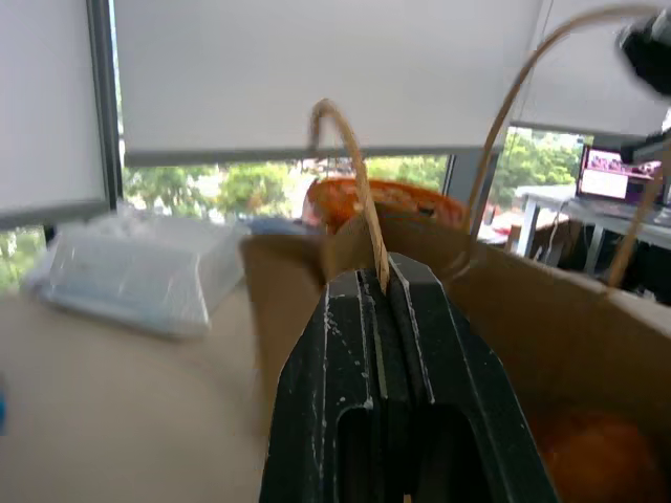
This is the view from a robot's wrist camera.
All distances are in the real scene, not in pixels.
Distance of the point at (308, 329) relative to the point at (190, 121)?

69.7 centimetres

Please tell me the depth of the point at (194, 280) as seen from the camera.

38.5 centimetres

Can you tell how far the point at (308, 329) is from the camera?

6.8 centimetres

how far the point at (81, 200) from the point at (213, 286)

32.3 centimetres

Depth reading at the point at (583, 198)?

136.6 centimetres

